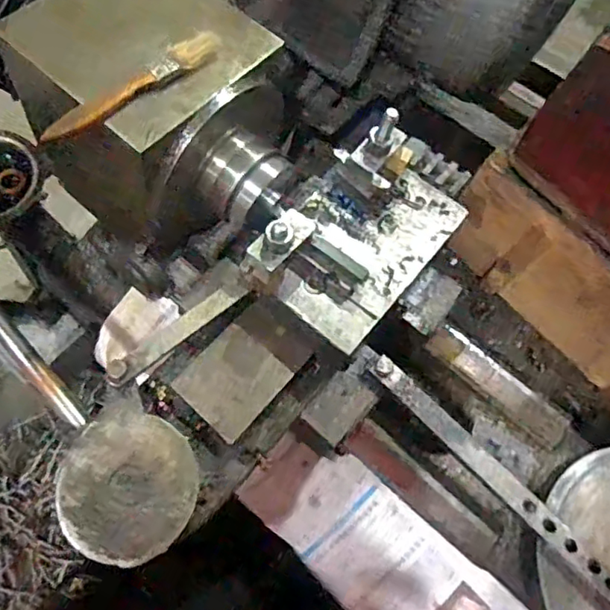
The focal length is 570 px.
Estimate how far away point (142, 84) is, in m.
0.40
